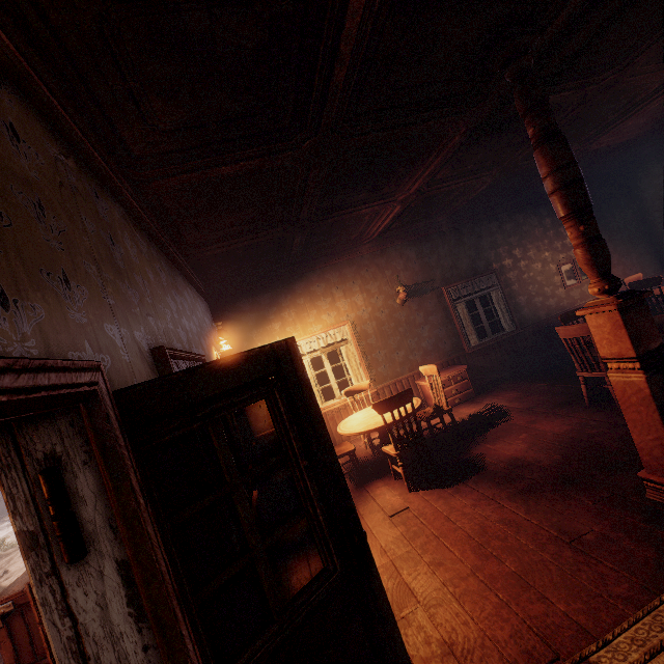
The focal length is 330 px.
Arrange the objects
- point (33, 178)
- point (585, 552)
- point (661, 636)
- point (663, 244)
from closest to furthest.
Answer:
point (33, 178) < point (661, 636) < point (585, 552) < point (663, 244)

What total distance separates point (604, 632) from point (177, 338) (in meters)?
3.62

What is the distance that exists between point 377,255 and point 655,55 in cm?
489

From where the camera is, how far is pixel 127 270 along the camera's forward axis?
2.29 metres

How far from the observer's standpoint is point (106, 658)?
3.42 ft

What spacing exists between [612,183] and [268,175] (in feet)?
34.9

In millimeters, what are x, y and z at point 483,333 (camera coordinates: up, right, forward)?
(-46, 4460, 9742)

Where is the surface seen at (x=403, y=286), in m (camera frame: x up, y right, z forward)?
(1.00, 1.58, 7.38)

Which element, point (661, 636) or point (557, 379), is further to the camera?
point (557, 379)

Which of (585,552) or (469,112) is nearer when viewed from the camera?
(585,552)

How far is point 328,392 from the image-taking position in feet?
28.2

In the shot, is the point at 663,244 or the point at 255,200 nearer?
the point at 255,200

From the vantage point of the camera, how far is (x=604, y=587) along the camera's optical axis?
215cm

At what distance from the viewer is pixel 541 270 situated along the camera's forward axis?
27.9ft

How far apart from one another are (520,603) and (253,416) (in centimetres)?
533

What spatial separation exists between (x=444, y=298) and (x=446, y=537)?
570 cm

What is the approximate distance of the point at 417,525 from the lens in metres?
3.47

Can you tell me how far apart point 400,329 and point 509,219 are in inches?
165

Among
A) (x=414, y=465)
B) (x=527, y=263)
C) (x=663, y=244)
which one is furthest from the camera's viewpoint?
(x=663, y=244)

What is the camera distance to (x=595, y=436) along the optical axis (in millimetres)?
3936

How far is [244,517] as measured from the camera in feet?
4.74

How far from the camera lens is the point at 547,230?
341 inches

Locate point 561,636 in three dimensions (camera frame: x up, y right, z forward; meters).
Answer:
(-1.80, 1.36, 1.96)
